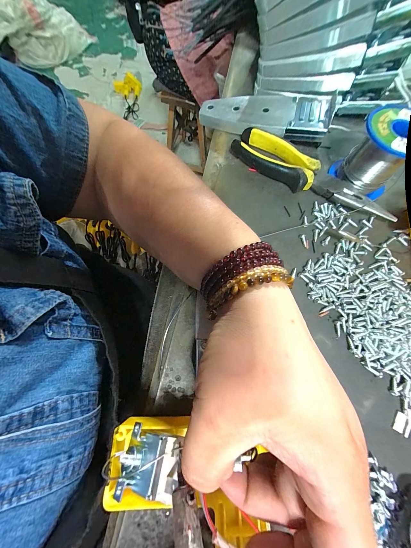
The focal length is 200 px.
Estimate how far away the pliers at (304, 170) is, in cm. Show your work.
Edges: (237, 139), (392, 221)
Actual size parallel to the image plane ≈ 20.4 cm
Size in the image = √((392 - 237)² + (221 - 139)²) = 175 px
Depth = focal length × actual size / size in the image = 200 × 20.4 / 175 = 23.3 cm
